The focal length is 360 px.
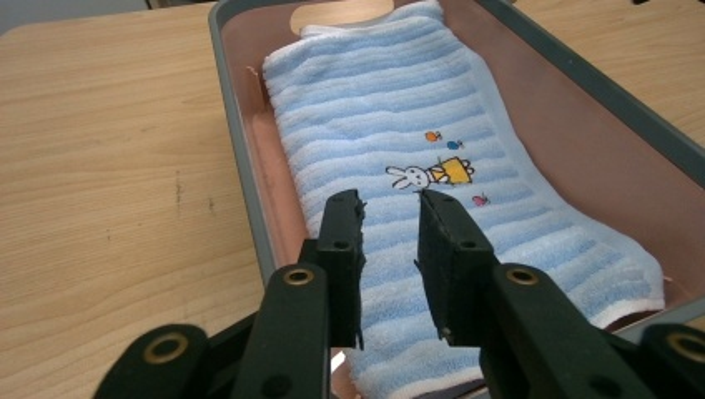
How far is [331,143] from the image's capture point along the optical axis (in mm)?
246

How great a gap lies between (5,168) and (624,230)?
0.404 metres

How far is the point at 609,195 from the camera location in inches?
7.83

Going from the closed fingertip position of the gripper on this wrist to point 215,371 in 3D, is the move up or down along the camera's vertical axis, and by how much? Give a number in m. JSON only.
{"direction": "down", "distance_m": 0.023}

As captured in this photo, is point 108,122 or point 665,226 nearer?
point 665,226

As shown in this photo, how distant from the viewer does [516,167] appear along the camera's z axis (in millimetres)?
240

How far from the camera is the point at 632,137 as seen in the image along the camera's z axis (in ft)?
0.594

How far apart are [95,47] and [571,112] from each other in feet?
1.386

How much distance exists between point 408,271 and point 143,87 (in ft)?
0.938

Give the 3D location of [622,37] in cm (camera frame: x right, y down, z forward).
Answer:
(30.1, -18.1, 39.9)

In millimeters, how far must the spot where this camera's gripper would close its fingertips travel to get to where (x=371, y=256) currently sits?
86

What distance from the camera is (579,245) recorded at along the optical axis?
0.196 meters

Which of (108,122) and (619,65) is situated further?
(619,65)

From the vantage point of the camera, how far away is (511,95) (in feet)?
0.830

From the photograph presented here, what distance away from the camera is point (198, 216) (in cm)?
23.7

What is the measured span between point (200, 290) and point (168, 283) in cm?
2.0

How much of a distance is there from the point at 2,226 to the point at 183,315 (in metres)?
0.142

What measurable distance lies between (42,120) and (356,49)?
260 mm

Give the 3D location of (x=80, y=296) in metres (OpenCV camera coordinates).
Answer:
(-0.154, 0.055, 0.202)

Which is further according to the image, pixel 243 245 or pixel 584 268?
pixel 243 245

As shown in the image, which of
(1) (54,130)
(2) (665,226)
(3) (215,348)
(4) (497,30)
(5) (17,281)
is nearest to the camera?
(3) (215,348)

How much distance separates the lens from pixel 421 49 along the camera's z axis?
0.903 feet

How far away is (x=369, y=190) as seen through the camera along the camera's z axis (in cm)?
22.4

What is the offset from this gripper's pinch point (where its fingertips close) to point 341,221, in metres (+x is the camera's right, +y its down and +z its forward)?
(-0.012, -0.002, -0.021)

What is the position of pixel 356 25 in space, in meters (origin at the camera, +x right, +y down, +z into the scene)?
(0.003, -0.134, 0.277)

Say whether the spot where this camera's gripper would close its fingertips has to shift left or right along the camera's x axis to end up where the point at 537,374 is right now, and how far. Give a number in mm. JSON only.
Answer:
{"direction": "right", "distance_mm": 18}

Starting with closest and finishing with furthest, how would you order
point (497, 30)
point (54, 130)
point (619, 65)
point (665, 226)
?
point (665, 226) < point (497, 30) < point (54, 130) < point (619, 65)
